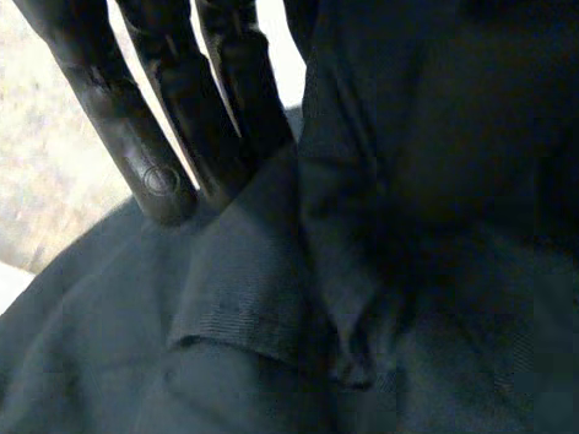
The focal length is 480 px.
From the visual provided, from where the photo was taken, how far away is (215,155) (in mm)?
141

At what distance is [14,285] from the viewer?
53.0cm

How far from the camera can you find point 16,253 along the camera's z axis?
1.843 feet

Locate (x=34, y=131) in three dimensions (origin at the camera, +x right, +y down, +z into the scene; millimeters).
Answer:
(-278, -93, 529)

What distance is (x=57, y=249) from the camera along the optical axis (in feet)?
1.891

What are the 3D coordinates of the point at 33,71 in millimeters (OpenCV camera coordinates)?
(-270, -154, 511)

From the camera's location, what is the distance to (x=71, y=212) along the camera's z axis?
22.38 inches

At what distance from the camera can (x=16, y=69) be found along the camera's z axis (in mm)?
505

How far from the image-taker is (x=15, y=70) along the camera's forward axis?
1.655 ft

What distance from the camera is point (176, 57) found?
13.6 centimetres

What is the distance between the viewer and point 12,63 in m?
0.502
